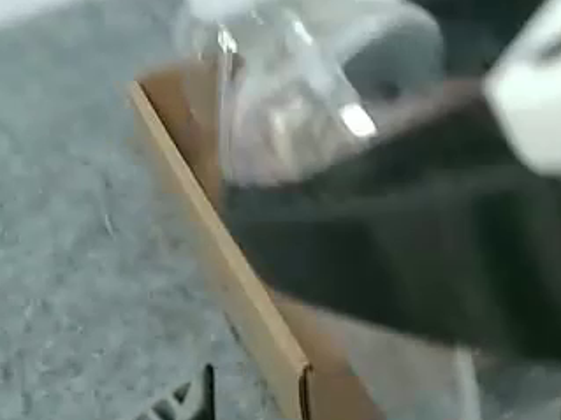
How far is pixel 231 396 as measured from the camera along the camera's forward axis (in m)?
0.253

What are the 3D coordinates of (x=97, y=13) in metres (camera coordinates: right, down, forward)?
(-0.092, -0.099, 0.412)

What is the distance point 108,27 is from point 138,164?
0.103 metres

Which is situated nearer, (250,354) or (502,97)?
(502,97)

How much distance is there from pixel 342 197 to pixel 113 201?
0.225 meters

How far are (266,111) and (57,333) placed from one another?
7.00 inches

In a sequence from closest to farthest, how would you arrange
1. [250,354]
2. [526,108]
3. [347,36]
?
1. [526,108]
2. [347,36]
3. [250,354]

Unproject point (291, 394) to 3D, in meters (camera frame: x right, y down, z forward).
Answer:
(0.003, 0.053, 0.223)

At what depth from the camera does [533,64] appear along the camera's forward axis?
0.070 metres

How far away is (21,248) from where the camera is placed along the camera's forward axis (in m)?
0.307

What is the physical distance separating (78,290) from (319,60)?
0.192m

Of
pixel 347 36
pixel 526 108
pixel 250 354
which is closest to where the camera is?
pixel 526 108

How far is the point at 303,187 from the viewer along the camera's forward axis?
0.118 m

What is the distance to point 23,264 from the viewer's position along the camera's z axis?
11.90 inches

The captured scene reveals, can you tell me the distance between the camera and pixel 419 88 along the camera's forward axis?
0.131 m

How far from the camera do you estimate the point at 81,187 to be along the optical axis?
1.072 feet

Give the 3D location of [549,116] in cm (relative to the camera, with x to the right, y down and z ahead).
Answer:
(2.3, -0.8, 6.7)

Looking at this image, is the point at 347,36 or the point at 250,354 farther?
the point at 250,354

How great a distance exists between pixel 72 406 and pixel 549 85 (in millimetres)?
223

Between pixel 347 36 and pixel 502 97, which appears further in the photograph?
pixel 347 36

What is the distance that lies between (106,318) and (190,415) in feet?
0.579

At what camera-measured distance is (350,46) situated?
124mm

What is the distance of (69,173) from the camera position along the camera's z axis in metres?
0.333
